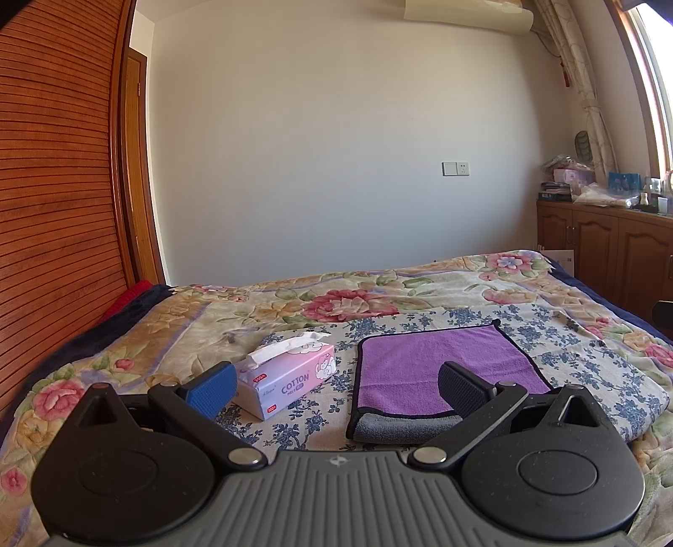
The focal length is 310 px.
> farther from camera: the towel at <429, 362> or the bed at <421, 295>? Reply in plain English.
For the towel at <429, 362> versus the bed at <421, 295>, the deeper object is the bed.
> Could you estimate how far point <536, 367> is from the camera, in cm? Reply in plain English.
The distance from the camera to point <536, 367> is 40.6 cm.
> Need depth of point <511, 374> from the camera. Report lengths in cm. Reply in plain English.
From the viewpoint of this photo, point <511, 374> is 41.2 cm away.
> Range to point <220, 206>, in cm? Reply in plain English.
Point <220, 206> sits 176.3 cm from the camera.
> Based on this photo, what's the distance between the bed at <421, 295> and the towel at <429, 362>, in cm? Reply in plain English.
The direct distance between the bed at <421, 295> and the towel at <429, 362> works out to 44.0 cm.
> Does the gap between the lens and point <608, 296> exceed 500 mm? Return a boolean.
true
